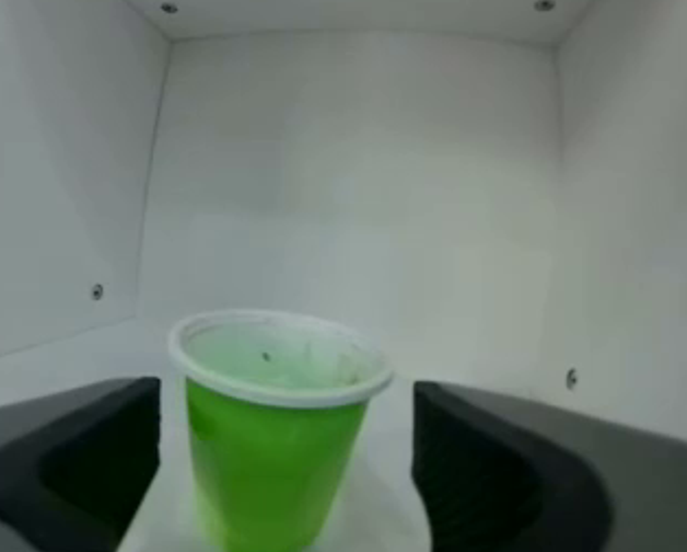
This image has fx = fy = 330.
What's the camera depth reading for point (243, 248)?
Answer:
Close to 28.9 cm.
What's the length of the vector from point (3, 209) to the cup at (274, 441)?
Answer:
Roughly 22.3 cm in a straight line.
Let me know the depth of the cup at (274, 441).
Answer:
Depth: 8.5 cm.
